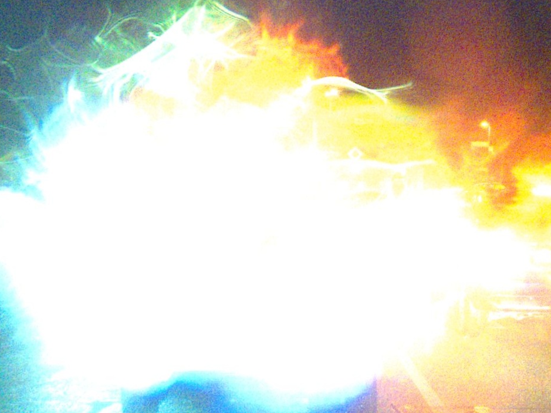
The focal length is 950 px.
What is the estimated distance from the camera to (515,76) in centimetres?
4824

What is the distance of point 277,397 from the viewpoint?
5997 millimetres

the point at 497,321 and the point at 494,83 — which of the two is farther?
the point at 494,83

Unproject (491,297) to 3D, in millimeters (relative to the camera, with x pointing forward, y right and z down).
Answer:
(10213, 2342, 942)

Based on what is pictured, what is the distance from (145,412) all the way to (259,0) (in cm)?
261

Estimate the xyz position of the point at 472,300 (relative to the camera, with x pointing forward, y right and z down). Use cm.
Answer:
(1024, 214, 97)

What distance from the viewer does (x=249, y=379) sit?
597 cm

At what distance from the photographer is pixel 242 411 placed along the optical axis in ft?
19.6

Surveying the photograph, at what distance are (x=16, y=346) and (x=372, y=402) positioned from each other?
518 centimetres

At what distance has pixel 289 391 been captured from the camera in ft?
19.6

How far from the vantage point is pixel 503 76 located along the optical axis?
48.5 meters

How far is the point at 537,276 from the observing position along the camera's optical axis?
33.3 ft

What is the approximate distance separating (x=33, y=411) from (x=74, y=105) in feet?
30.4

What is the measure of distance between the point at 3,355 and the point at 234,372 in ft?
13.3

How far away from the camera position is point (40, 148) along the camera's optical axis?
63237 millimetres

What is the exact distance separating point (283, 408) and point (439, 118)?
45.1 metres

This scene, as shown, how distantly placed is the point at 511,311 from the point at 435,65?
40.8 meters

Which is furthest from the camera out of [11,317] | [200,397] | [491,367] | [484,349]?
[11,317]

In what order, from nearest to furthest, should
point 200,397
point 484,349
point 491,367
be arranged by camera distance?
point 200,397, point 491,367, point 484,349

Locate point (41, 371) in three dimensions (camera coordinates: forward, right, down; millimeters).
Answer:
(8594, -2094, 1407)

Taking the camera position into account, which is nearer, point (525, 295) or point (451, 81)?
point (525, 295)

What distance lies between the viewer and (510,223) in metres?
10.2
